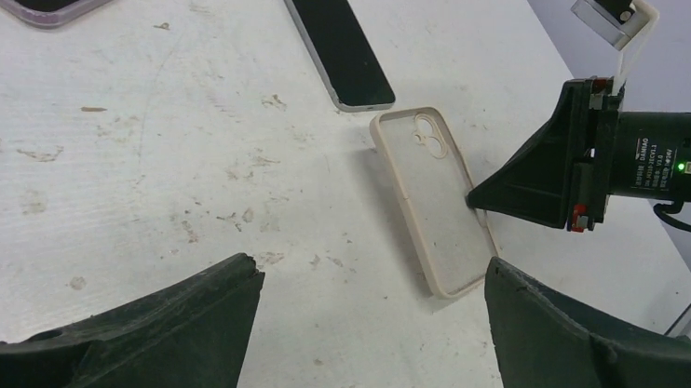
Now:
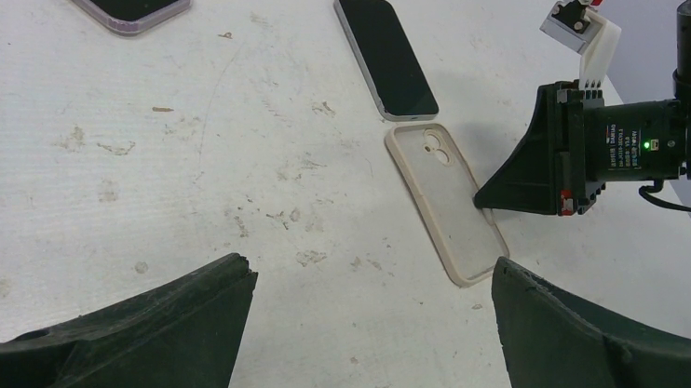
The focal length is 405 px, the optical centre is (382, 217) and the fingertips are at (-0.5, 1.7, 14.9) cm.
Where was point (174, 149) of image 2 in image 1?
[110, 152]
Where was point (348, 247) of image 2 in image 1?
[307, 245]
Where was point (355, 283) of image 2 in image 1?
[315, 282]
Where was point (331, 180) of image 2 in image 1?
[285, 176]
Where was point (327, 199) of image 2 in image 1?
[282, 197]
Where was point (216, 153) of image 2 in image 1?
[158, 154]
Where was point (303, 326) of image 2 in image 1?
[261, 331]
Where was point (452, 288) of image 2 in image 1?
[418, 281]
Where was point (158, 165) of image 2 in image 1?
[91, 170]
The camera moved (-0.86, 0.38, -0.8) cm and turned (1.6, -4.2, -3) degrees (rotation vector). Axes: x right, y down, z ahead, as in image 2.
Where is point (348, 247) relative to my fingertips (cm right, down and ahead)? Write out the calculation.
Same point in image 1: (307, 245)
Lens distortion: small, but the point shifts too little to triangulate reliably
Depth by eye ≈ 29.6 cm
Right of the camera = (x - centre x) · depth / focal length = (348 - 382) · 29.6 / 405 = -2.5 cm
Down from the camera = (y - centre y) · depth / focal length = (247 - 217) · 29.6 / 405 = 2.2 cm
Offset = (right, down, depth) - fingertips = (-2.5, 2.2, 29.6) - (-0.5, 1.7, 14.9) = (-2.0, 0.5, 14.7) cm
Would the fingertips close on that exact spot? no
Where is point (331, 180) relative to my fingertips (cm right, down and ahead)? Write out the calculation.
Same point in image 1: (285, 176)
Lens distortion: small
Without the rotation = (285, 176) rotated by (-1.6, 4.2, 3) degrees = (318, 184)
Disparity in x = 318 - 331 = -13 px
Pixels from centre = 318 - 382 = -64 px
Depth = (focal length · move right - pixels from centre · move ahead) / disparity = (405 · (-0.86) - (-64) · (-0.8)) / (-13) = (-348.3 - 51.2) / (-13) = -399.5 / (-13) = 30.7 cm
Right of the camera = (x - centre x) · depth / focal length = (331 - 382) · 30.7 / 405 = -3.9 cm
Down from the camera = (y - centre y) · depth / focal length = (180 - 217) · 30.7 / 405 = -2.8 cm
Offset = (right, down, depth) - fingertips = (-3.9, -2.8, 30.7) - (-0.5, 1.7, 14.9) = (-3.4, -4.5, 15.8) cm
Would the fingertips close on that exact spot? no
